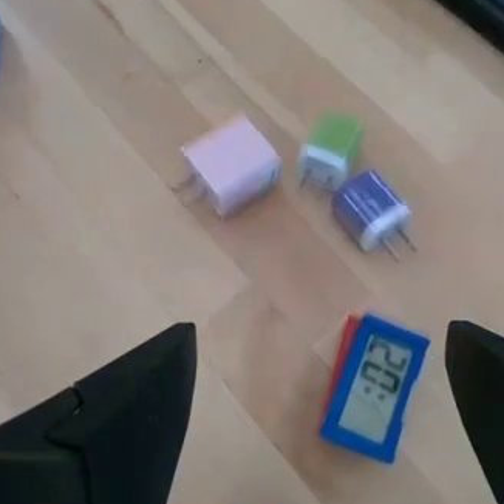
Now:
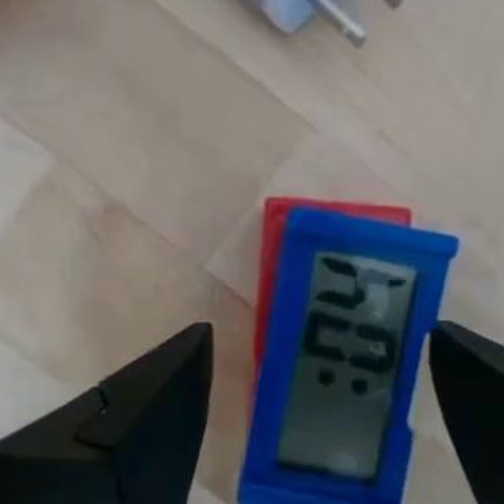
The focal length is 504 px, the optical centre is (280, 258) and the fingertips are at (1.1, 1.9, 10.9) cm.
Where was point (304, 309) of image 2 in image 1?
[362, 357]
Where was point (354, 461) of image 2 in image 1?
[374, 433]
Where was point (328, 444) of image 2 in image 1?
[363, 422]
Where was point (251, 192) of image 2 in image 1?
[338, 316]
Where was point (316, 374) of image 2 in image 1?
[363, 388]
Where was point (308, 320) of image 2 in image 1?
[364, 362]
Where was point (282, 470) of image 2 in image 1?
[339, 430]
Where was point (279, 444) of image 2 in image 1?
[341, 417]
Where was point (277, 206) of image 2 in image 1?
[352, 321]
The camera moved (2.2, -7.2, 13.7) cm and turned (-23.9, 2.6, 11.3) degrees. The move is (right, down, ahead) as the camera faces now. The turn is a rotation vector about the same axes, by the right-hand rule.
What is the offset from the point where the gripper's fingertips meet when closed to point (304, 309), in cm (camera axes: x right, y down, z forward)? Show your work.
Match in image 1: (362, 357)
Lens distortion: small
Without the rotation = (362, 357) rotated by (23.9, -2.6, -11.3) degrees = (336, 129)
Disparity in y = 129 - 309 = -180 px
Pixels from centre = 129 - 258 = -129 px
Depth = (focal length * move down - pixels from centre * move ahead) / disparity = (504 * (-7.2) - (-129) * 13.7) / (-180) = (-3628.8 - (-1767.3)) / (-180) = -1861.5 / (-180) = 10.3 cm
Right of the camera = (x - centre x) * depth / focal length = (304 - 280) * 10.3 / 504 = 0.5 cm
Down from the camera = (y - centre y) * depth / focal length = (309 - 258) * 10.3 / 504 = 1.0 cm
From the fingertips = (right, down, depth) - fingertips = (0.5, 1.0, 10.3) - (1.1, 1.9, 10.9) = (-0.6, -0.9, -0.6) cm
Between the fingers? yes
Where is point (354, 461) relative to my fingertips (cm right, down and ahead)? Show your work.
Match in image 1: (374, 433)
Lens distortion: small
Without the rotation = (374, 433) rotated by (23.9, -2.6, -11.3) degrees = (357, 199)
Disparity in y = 199 - 461 = -262 px
Pixels from centre = 199 - 258 = -59 px
Depth = (focal length * move down - pixels from centre * move ahead) / disparity = (504 * (-7.2) - (-59) * 13.7) / (-262) = (-3628.8 - (-808.3)) / (-262) = -2820.5 / (-262) = 10.8 cm
Right of the camera = (x - centre x) * depth / focal length = (354 - 280) * 10.8 / 504 = 1.6 cm
Down from the camera = (y - centre y) * depth / focal length = (461 - 258) * 10.8 / 504 = 4.4 cm
From the fingertips = (right, down, depth) - fingertips = (1.6, 4.4, 10.8) - (1.1, 1.9, 10.9) = (0.5, 2.5, -0.1) cm
Between the fingers? no
